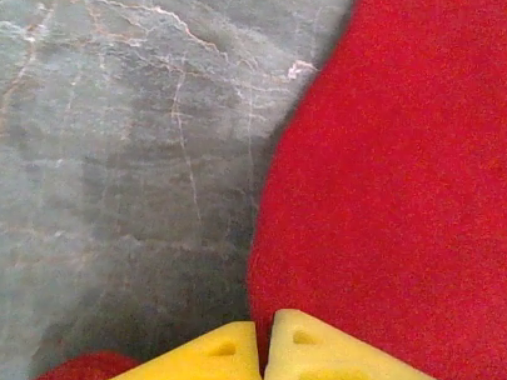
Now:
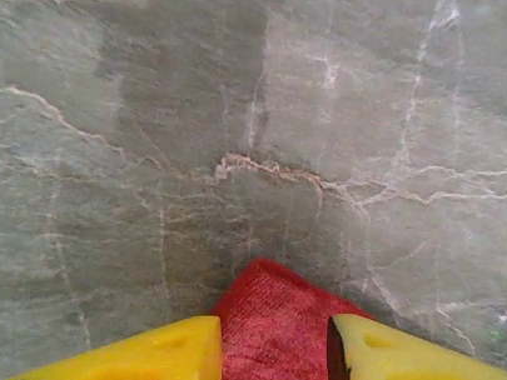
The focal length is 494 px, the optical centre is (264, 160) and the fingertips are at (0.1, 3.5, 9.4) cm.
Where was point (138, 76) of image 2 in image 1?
[240, 3]
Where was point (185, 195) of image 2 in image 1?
[267, 89]
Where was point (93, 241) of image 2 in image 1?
[203, 120]
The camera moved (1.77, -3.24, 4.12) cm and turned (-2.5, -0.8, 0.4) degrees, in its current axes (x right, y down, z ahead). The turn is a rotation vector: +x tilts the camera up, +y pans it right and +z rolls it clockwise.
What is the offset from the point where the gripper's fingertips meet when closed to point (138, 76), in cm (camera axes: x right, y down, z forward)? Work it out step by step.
Same point in image 1: (240, 3)
Lens distortion: small
With the camera's turn undone = (240, 3) rotated by (2.5, 0.8, -0.4) degrees = (245, -21)
Disparity in x = 245 - 138 = 107 px
Pixels from centre = 245 - 264 = -19 px
Depth = (focal length × move right - pixels from centre × move ahead) / disparity = (494 × 1.77 - (-19) × 4.12) / 107 = (874.38 - (-78.28)) / 107 = 952.66 / 107 = 8.9 cm
Right of the camera = (x - centre x) × depth / focal length = (138 - 264) × 8.9 / 494 = -2.3 cm
Down from the camera = (y - centre y) × depth / focal length = (76 - 160) × 8.9 / 494 = -1.5 cm
Offset = (right, down, depth) - fingertips = (-2.3, -1.5, 8.9) - (0.1, 3.5, 9.4) = (-2.4, -5.0, -0.5) cm
Between the fingers? no
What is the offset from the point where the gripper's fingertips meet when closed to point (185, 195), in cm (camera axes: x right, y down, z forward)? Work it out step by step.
Same point in image 1: (267, 89)
Lens distortion: small
With the camera's turn undone = (267, 89) rotated by (2.5, 0.8, -0.4) degrees = (273, 67)
Disparity in y = 67 - 195 = -128 px
Pixels from centre = 67 - 160 = -93 px
Depth = (focal length × move down - pixels from centre × move ahead) / disparity = (494 × (-3.24) - (-93) × 4.12) / (-128) = (-1600.56 - (-383.16)) / (-128) = -1217.4 / (-128) = 9.5 cm
Right of the camera = (x - centre x) × depth / focal length = (185 - 264) × 9.5 / 494 = -1.5 cm
Down from the camera = (y - centre y) × depth / focal length = (195 - 160) × 9.5 / 494 = 0.7 cm
Offset = (right, down, depth) - fingertips = (-1.5, 0.7, 9.5) - (0.1, 3.5, 9.4) = (-1.6, -2.8, 0.1) cm
Between the fingers? no
